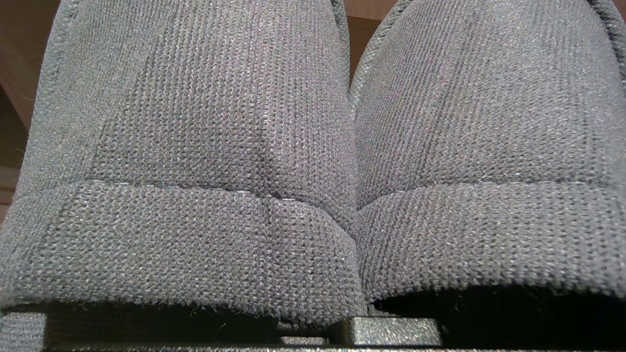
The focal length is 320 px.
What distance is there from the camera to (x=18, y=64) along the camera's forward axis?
63.4cm

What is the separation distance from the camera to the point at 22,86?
647 millimetres
